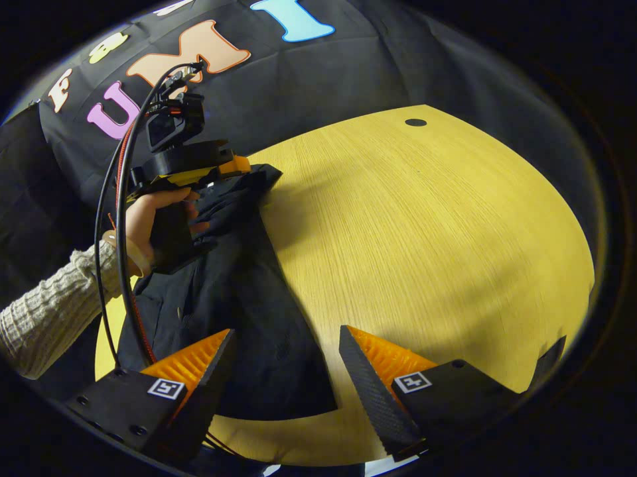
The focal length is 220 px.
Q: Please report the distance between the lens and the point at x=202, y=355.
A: 9.3 cm
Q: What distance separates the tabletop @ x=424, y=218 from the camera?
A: 26.3 cm
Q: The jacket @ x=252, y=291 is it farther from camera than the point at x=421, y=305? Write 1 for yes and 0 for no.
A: 1
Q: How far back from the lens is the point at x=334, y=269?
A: 25.6 cm
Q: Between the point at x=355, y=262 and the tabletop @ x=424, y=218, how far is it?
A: 11.4 cm
